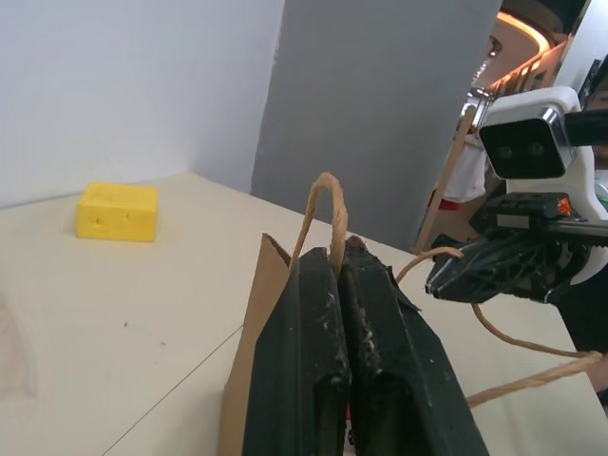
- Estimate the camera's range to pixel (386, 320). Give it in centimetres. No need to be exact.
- In camera coordinates, pixel (386, 320) has a depth of 6 cm.
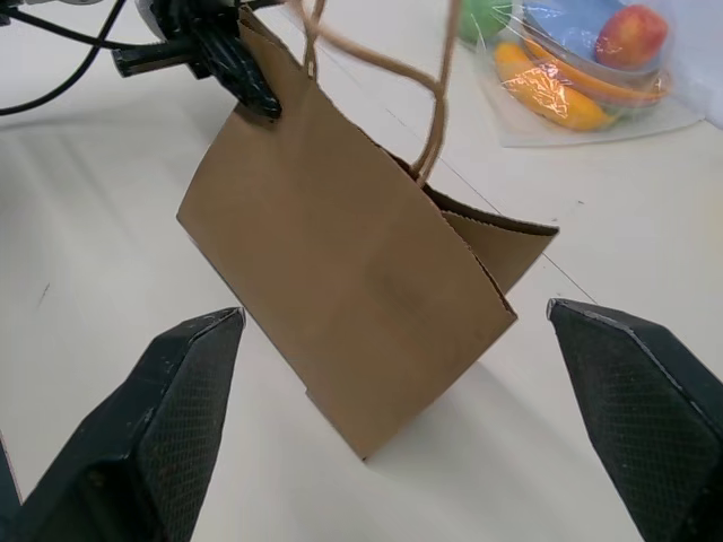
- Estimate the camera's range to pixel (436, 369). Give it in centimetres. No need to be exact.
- In camera coordinates, pixel (436, 369) has a depth of 20 cm.
